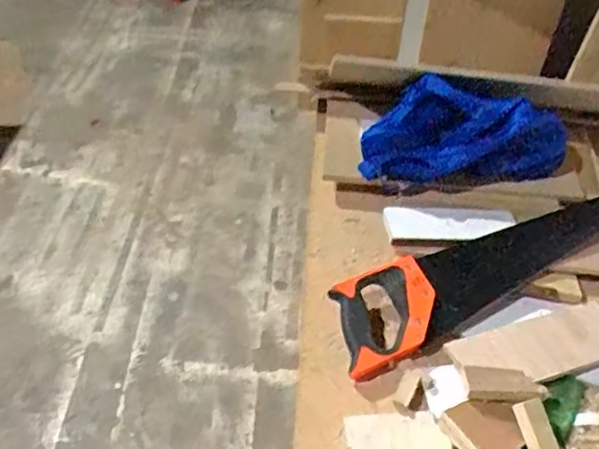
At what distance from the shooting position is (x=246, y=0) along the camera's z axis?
2.396 meters

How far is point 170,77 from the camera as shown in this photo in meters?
2.119

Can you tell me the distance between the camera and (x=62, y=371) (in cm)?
160.3

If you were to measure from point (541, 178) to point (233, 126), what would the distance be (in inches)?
54.60

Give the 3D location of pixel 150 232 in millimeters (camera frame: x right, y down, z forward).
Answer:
(-472, 24, 1866)

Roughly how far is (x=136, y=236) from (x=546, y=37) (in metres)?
1.345

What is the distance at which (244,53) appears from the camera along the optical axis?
2331 mm

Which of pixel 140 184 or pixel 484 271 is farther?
pixel 140 184

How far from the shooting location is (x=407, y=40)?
1748 mm

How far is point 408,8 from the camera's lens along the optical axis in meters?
1.675

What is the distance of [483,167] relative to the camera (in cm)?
82.9

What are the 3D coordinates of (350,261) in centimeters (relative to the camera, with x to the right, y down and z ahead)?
(7.0, 5.1, 81.1)

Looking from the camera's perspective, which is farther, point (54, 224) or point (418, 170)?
point (54, 224)

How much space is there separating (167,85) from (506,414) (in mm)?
1815

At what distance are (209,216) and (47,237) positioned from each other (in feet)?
1.708

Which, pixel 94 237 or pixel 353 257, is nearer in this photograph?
pixel 353 257

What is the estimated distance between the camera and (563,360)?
2.276 ft

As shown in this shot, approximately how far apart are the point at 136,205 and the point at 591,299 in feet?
4.759

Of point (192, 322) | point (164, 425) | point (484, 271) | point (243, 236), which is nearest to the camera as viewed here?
point (484, 271)

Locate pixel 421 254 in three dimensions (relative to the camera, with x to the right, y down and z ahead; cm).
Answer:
(16.0, 3.9, 77.7)

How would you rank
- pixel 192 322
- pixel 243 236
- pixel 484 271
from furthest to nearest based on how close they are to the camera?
1. pixel 243 236
2. pixel 192 322
3. pixel 484 271

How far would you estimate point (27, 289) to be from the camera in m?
1.759

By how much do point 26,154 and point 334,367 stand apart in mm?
1828
